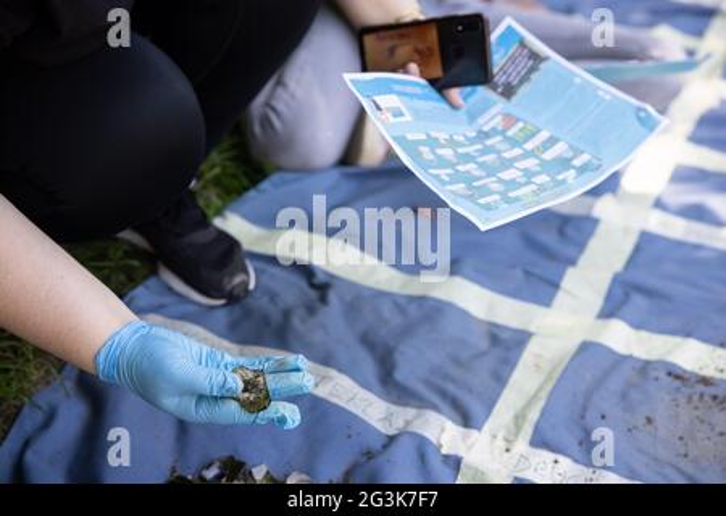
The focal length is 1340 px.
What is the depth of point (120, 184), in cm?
125.3
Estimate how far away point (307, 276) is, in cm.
149.1
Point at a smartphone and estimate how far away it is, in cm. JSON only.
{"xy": [433, 49], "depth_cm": 143.0}
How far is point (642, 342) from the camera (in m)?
1.378
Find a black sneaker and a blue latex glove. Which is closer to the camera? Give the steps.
Black sneaker: at (196, 255), depth ≈ 146.1 cm
Blue latex glove: at (197, 376), depth ≈ 112.0 cm
Depths: 112.0 < 146.1
Closer to the camera: blue latex glove
